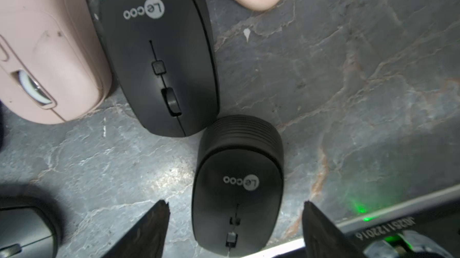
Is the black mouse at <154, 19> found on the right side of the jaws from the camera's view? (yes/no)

no

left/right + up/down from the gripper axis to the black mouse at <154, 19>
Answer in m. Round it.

It's 0.04 metres to the left and 0.09 metres up in the gripper's frame.

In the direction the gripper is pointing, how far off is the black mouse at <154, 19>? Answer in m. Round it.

Still 0.03 metres.

